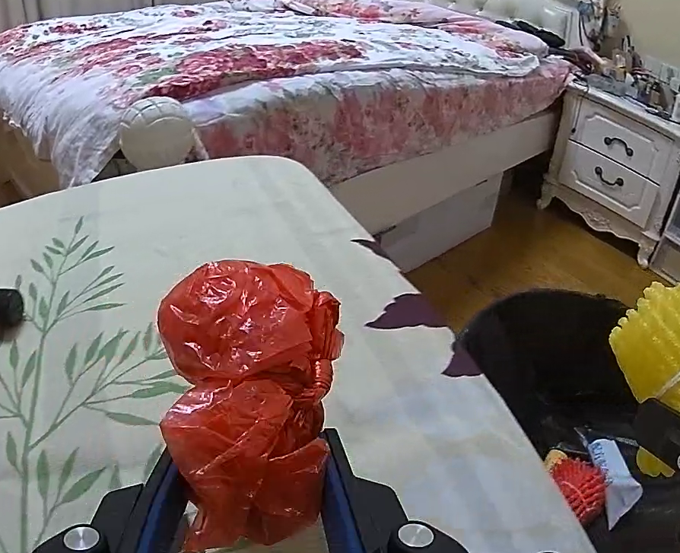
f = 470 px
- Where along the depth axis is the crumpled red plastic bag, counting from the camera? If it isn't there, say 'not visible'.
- 3.7 in or so.
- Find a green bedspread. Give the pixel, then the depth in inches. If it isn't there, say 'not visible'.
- not visible
